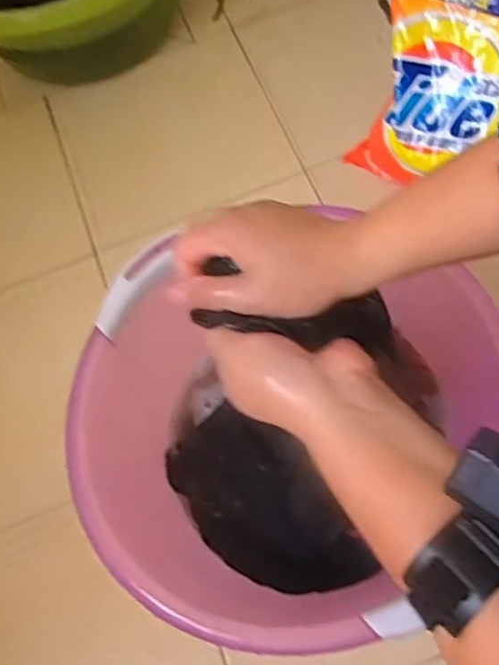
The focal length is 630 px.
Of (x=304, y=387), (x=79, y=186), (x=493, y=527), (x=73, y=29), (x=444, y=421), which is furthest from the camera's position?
(x=79, y=186)

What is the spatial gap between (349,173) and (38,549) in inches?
23.07

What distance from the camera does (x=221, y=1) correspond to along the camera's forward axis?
3.344ft

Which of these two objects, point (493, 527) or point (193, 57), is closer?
point (493, 527)

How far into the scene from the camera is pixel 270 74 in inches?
38.56

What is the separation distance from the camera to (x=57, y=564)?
704 mm

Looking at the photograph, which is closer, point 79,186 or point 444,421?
point 444,421

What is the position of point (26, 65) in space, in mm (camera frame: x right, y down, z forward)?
(-325, -402, 996)

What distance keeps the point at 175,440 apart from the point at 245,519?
0.12 m

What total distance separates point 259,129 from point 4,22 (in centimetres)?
35.1

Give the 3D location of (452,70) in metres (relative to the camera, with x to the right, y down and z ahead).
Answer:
(0.237, -0.303, 0.694)

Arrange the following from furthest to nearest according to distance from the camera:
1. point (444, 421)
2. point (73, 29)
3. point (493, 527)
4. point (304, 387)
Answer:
1. point (73, 29)
2. point (444, 421)
3. point (304, 387)
4. point (493, 527)

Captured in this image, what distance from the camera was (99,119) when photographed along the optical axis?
98.8 centimetres

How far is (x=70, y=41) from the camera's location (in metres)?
0.88

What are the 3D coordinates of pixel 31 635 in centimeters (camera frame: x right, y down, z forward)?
(-21.4, 30.8, 68.0)

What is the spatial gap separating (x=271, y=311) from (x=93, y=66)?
803 mm

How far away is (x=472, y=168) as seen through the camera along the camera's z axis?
0.32 metres

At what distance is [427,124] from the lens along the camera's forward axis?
0.72 meters

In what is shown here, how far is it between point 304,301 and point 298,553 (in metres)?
0.32

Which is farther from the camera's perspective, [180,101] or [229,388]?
[180,101]

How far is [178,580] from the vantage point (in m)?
0.52

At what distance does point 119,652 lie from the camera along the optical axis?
65.9 cm

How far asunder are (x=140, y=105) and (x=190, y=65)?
0.10m
